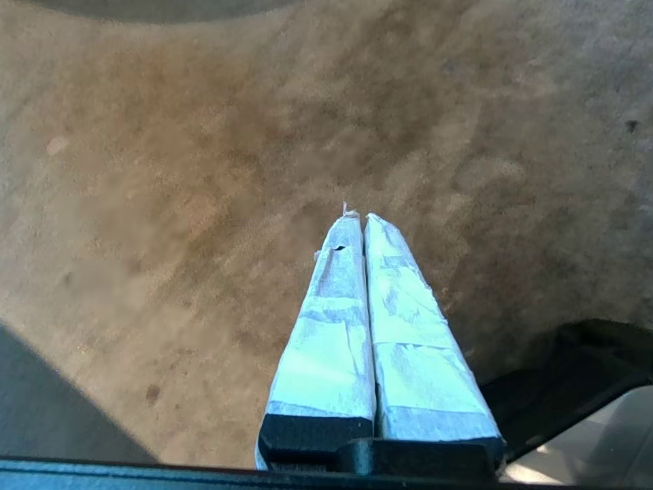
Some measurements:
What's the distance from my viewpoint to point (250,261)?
56.7 centimeters.

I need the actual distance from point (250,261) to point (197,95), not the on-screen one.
21.5 centimeters.

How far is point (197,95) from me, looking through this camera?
53.9 centimeters.

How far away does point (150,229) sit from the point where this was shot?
56.3 centimeters.

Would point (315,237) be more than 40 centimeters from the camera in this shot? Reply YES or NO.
YES.

